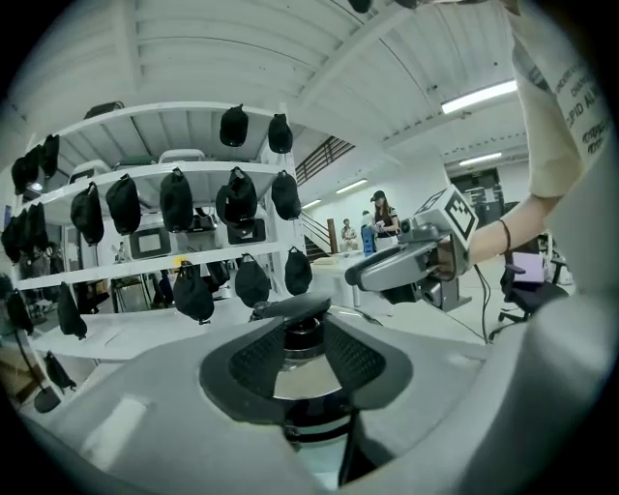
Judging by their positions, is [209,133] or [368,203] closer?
[209,133]

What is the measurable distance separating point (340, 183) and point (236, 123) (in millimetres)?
4812

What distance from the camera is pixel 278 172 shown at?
2.445ft

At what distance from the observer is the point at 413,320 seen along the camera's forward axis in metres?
1.308

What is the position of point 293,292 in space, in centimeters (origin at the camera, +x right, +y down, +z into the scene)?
(-5.7, 24.1, 74.6)

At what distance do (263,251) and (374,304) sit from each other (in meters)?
1.860

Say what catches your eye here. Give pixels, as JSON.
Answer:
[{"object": "steel lid", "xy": [296, 378]}]

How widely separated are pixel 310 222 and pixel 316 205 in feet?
3.971

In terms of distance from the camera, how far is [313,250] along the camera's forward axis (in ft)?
14.969

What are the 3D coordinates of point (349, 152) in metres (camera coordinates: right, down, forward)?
(1.091, -2.286, 3.094)

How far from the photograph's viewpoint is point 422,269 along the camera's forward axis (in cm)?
12.8

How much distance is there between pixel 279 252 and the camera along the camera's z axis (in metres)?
1.214

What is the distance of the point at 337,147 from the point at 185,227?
14.013 feet

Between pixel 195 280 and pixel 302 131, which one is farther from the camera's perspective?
pixel 302 131

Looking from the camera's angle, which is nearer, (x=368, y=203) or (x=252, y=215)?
(x=252, y=215)

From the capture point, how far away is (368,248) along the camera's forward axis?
1.432 meters

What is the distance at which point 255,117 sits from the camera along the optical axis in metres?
0.717

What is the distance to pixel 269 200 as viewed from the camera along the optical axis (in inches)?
43.54
